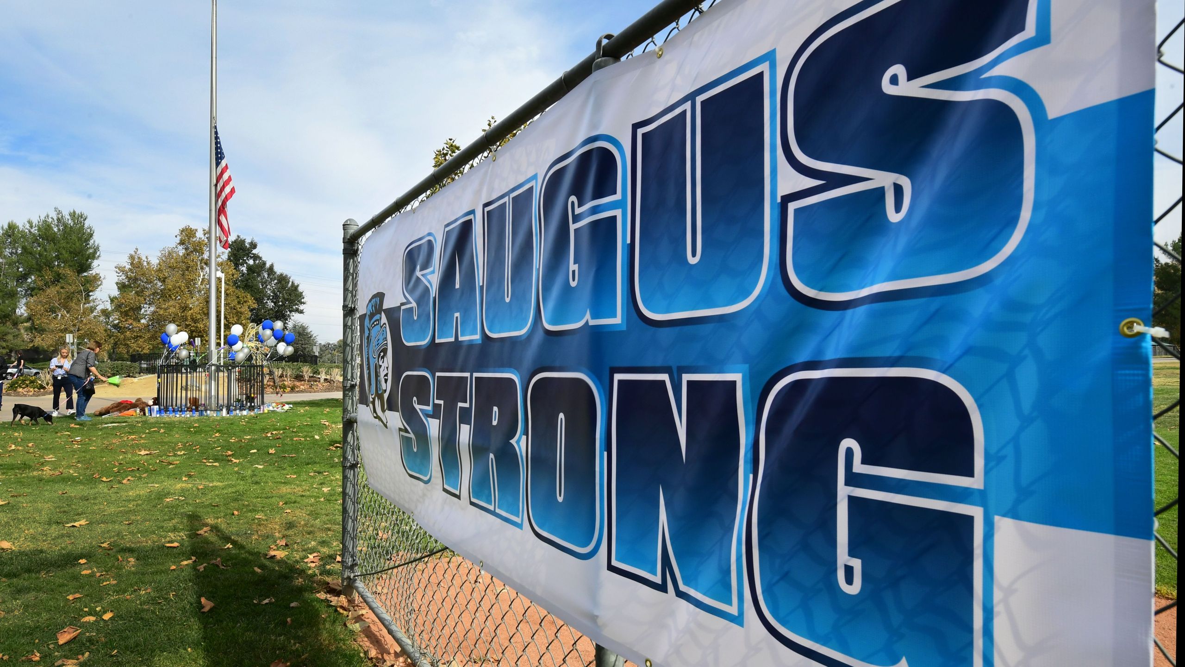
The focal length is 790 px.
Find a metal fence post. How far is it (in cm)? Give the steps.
Pixel: (348, 407)
Edge pixels: (348, 585), (352, 218)
Size in pixels = sqrt((352 - 348)^2 + (585 - 218)^2) = 367 px
True size ≈ 122.0 cm
Distance from the camera = focal length * true size / size in pixels = 790 * 122.0 / 367 = 262.6 cm
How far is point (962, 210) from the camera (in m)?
0.94
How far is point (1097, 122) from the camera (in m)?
0.87
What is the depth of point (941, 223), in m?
0.94
